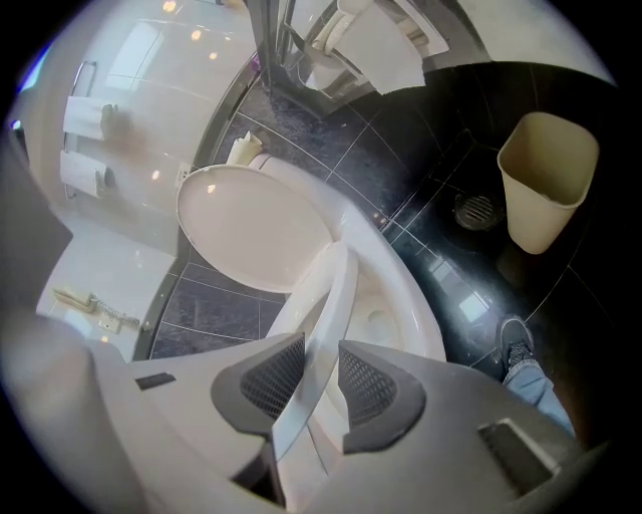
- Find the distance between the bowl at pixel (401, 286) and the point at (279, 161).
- The bowl at pixel (401, 286) and the point at (279, 161) sit about 0.467 meters from each other.
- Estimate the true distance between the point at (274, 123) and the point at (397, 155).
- distance from the point at (274, 123) to the point at (397, 155) is roughly 0.503 meters
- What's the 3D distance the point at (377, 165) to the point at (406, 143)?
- The real-world distance between the point at (377, 165) and the point at (406, 143) is approximately 0.170 meters.
